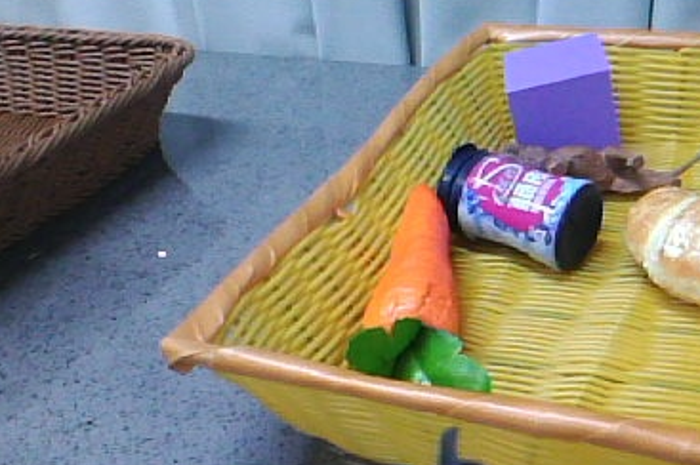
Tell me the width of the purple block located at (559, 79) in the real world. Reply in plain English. Edge to edge, the purple block located at (559, 79) spans 0.057 m.
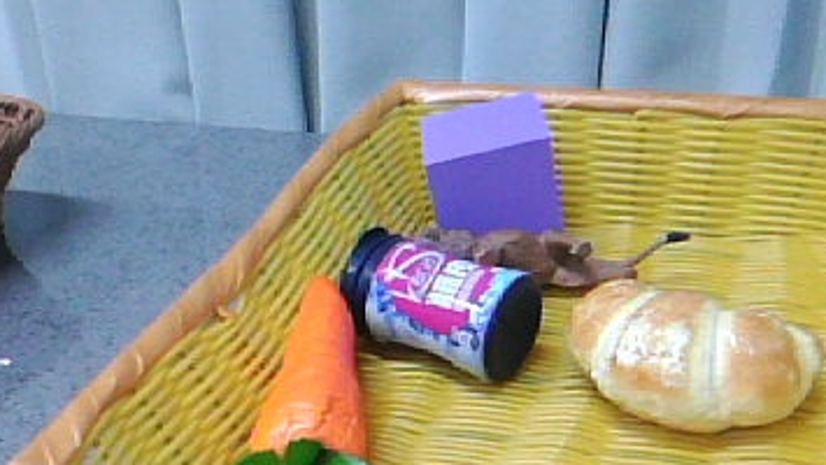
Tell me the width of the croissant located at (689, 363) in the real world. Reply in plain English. Edge to edge, the croissant located at (689, 363) spans 0.051 m.
